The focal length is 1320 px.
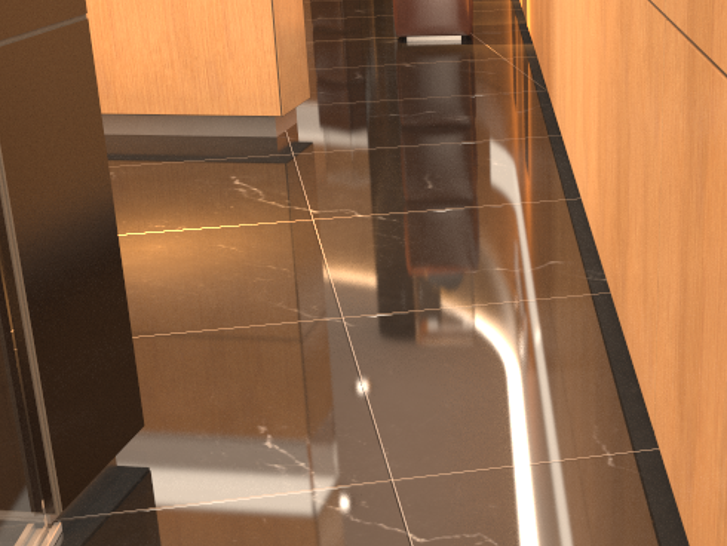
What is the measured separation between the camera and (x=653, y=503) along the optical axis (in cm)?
255

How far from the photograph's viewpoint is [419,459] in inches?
111

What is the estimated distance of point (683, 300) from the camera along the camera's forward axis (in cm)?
222

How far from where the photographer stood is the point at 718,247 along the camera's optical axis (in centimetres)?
188

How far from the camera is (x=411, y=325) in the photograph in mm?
3585

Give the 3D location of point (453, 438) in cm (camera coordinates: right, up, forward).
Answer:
(20, -37, 290)

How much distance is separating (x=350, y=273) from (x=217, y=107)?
204 cm

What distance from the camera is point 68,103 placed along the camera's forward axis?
2.59 m

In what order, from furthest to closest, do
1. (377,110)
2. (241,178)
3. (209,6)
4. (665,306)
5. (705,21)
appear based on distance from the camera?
1. (377,110)
2. (209,6)
3. (241,178)
4. (665,306)
5. (705,21)

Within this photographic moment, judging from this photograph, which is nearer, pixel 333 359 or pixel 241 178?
pixel 333 359

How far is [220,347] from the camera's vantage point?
3.51 m

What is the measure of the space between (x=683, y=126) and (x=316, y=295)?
1.83 meters

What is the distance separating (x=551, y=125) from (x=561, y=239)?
1.72 m

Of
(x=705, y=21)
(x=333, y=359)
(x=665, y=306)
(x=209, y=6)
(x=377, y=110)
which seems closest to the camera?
(x=705, y=21)

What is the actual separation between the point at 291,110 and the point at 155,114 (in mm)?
593

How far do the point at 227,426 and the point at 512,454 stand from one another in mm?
671

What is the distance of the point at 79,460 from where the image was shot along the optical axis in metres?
2.65

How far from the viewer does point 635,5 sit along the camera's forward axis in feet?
9.14

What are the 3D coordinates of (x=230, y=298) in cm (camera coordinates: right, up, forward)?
(-38, -8, 388)

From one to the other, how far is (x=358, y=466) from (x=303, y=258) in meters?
1.49

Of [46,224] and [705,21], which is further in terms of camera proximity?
[46,224]

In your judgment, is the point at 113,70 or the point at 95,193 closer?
the point at 95,193

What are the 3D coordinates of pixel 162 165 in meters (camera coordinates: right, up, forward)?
(-0.80, 0.43, 5.48)
